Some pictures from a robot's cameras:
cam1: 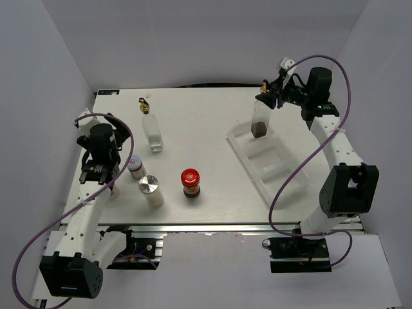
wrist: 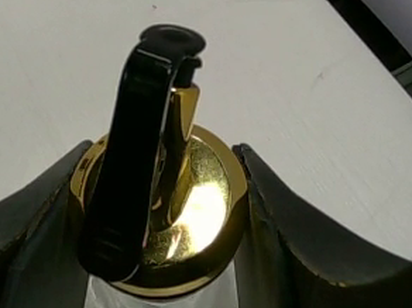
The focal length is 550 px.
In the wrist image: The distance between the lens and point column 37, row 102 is 0.470 metres.
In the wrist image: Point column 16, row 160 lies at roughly 0.446 metres from the camera.
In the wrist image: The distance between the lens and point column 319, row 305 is 0.046 metres.
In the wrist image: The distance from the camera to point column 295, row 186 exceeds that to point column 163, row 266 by 0.368 metres.
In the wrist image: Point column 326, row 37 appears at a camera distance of 0.548 metres.
